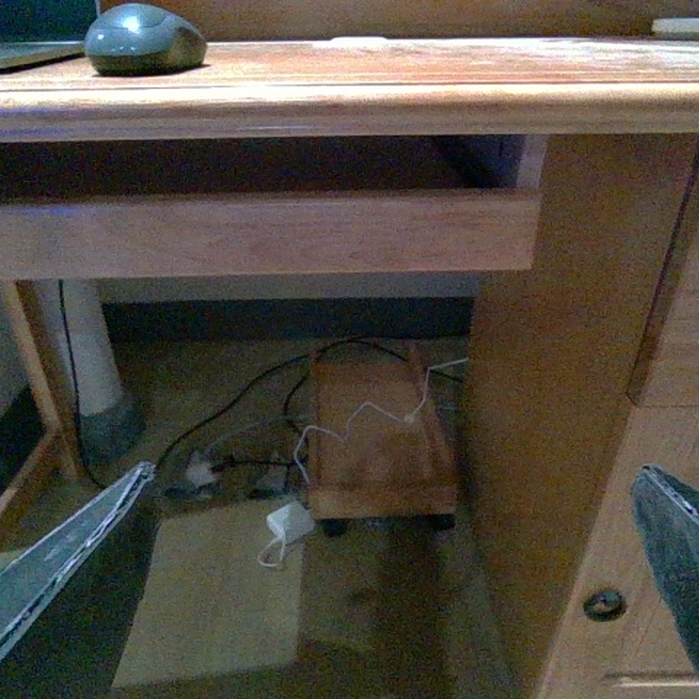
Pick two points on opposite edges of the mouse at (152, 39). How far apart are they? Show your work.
Physical size: about 7.8 cm
Opposite edges: (85, 39), (203, 39)
Size in pixels = 203 - 85 = 118 px
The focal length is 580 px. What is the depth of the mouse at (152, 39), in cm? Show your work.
Depth = focal length * physical size / size in pixels = 580 * 7.8 / 118 = 38.3 cm
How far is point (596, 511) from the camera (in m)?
0.500
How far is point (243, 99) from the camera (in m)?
0.311
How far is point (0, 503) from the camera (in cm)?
98.8
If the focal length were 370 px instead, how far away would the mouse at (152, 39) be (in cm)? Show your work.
Depth = focal length * physical size / size in pixels = 370 * 7.8 / 118 = 24.5 cm
